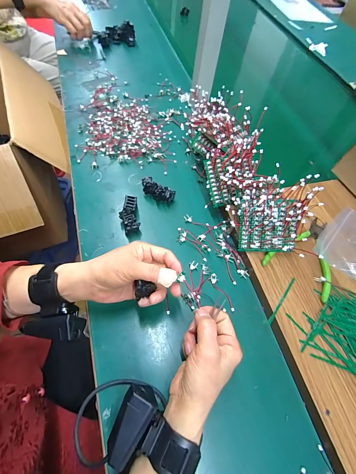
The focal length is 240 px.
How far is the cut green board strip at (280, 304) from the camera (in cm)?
35.6
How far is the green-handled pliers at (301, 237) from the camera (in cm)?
39.4
